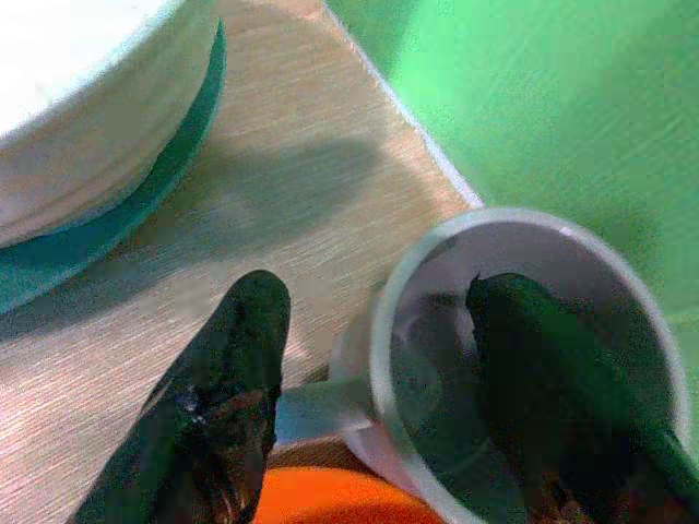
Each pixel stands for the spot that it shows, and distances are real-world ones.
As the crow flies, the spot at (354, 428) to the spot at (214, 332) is 48 millimetres.
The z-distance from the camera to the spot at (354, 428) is 105 millimetres.
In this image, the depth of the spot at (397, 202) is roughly 199 millimetres.
